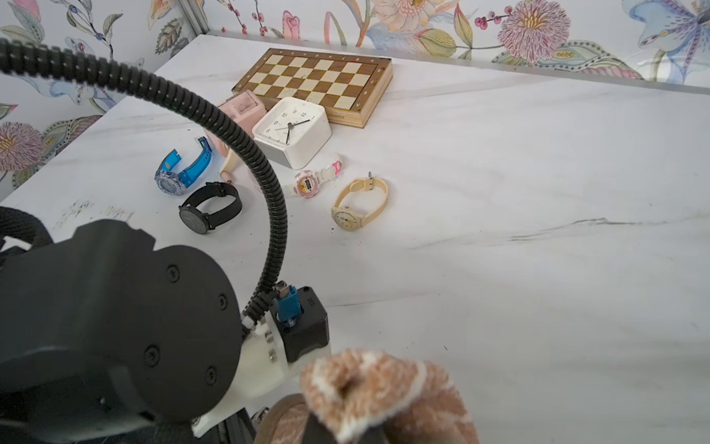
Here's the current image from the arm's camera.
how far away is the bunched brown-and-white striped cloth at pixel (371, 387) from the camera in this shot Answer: 7.7 centimeters.
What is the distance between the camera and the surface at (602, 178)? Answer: 38.3 centimeters.
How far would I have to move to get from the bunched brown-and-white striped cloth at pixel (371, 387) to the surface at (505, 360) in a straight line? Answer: 26.9 centimeters.
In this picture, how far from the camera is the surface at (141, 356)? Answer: 10.1 centimeters.
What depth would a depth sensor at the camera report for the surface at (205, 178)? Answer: 49.6 centimeters.
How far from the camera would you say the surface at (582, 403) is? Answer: 28.0 centimeters.
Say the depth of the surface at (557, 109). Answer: 45.0 centimeters.
